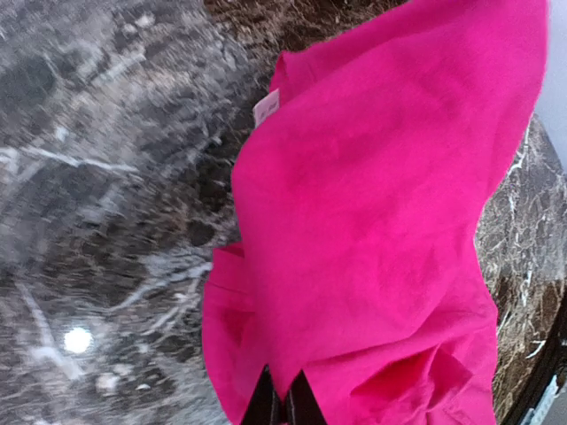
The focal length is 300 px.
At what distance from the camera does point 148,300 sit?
16.1 centimetres

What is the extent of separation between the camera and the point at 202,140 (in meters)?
0.19

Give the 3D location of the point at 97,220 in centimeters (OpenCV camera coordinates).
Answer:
(-10.6, 0.4, 16.0)

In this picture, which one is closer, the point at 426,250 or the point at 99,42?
the point at 426,250

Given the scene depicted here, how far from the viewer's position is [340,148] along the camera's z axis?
4.90 inches

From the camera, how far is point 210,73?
196 millimetres

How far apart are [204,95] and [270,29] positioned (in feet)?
0.28

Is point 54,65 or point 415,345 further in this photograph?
point 54,65

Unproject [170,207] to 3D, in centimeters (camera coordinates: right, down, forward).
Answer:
(-6.3, -0.4, 17.4)

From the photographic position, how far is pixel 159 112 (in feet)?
0.60

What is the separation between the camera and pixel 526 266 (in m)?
0.27

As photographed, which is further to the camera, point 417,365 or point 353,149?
point 417,365

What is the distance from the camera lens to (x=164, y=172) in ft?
0.58

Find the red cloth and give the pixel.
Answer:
[381, 221]

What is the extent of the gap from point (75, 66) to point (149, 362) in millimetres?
207

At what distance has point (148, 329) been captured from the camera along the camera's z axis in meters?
0.16

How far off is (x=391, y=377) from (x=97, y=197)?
20.2 centimetres

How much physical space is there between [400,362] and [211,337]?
10.9cm
